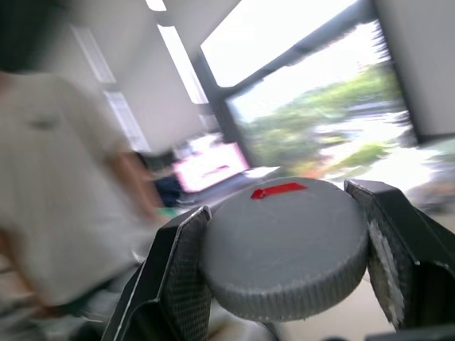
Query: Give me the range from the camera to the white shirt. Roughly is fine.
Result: Roughly 94 cm.
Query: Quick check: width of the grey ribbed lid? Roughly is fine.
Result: Roughly 4 cm.
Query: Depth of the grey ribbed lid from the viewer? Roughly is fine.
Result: Roughly 8 cm.
